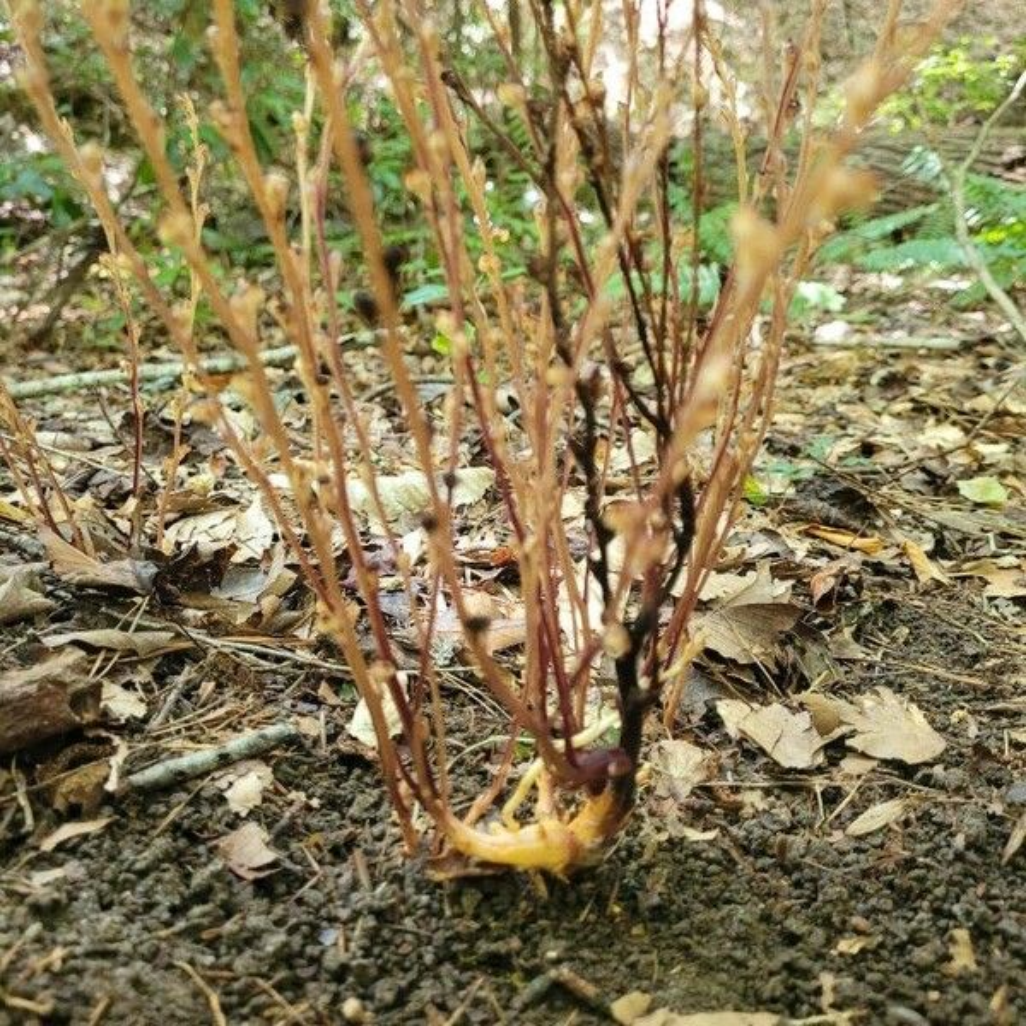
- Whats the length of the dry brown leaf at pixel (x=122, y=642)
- ~2.0 inches
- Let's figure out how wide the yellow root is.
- ~0.5 inches
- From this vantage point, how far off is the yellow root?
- ~18.1 inches
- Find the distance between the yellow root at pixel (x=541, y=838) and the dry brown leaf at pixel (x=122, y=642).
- ~6.8 inches
